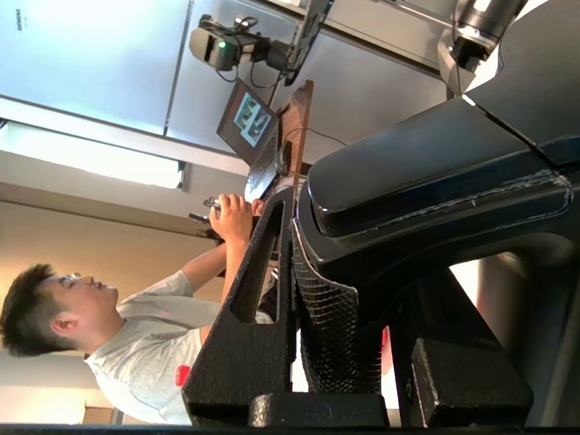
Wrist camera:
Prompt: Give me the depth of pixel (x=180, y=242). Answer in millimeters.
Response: Approx. 3130 millimeters.

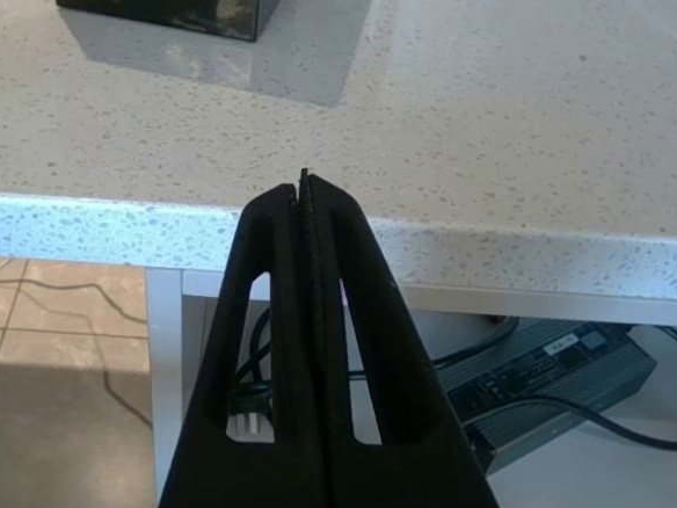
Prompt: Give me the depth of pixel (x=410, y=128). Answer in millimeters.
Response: Approx. 375 millimeters.

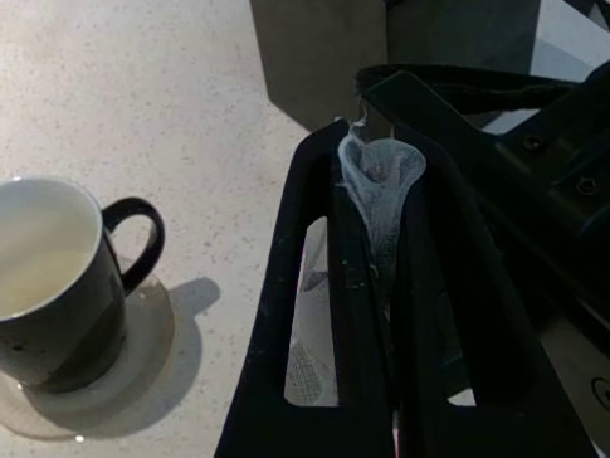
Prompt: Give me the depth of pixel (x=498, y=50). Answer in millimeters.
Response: Approx. 489 millimeters.

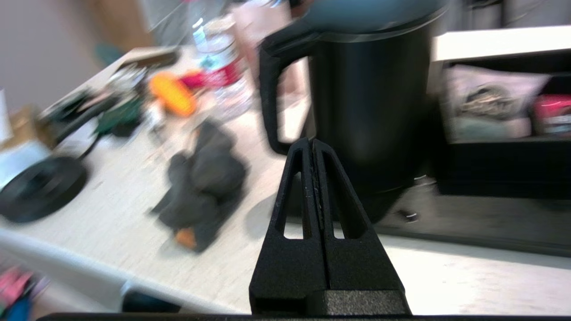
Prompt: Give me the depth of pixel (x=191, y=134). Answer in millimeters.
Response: Approx. 496 millimeters.

